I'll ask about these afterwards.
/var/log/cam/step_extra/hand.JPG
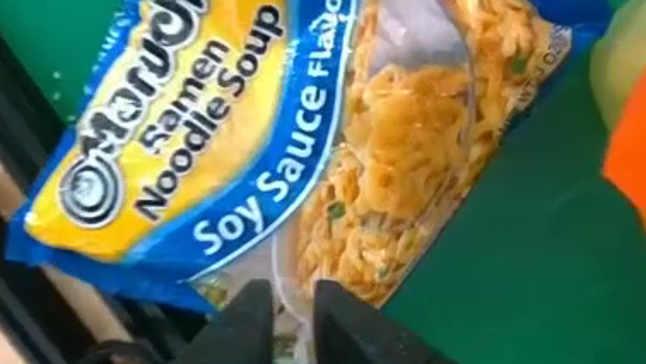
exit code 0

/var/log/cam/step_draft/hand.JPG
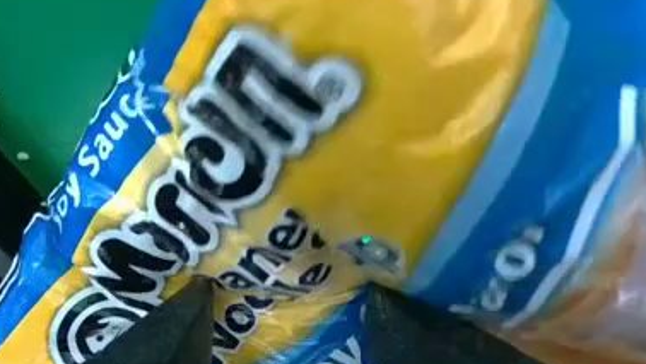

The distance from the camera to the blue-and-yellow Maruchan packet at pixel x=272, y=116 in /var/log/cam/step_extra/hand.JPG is 0.147m.
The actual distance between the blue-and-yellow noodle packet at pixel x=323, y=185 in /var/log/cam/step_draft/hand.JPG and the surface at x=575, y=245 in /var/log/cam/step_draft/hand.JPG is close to 0.038m.
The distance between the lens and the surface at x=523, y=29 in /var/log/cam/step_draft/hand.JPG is 0.077m.
